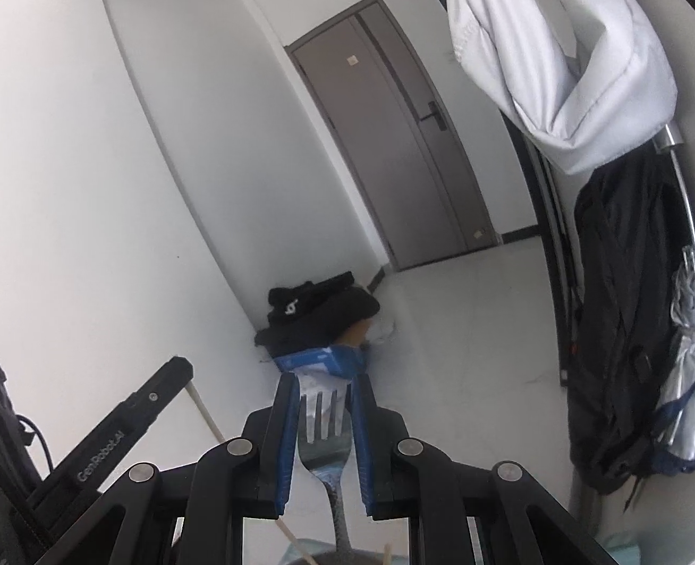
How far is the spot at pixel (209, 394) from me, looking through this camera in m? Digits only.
1.06

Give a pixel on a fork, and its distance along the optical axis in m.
(327, 444), 0.10 m

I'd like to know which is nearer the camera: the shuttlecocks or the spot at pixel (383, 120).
no shuttlecocks visible

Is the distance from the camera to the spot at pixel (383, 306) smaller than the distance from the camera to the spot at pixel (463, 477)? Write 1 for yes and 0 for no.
0

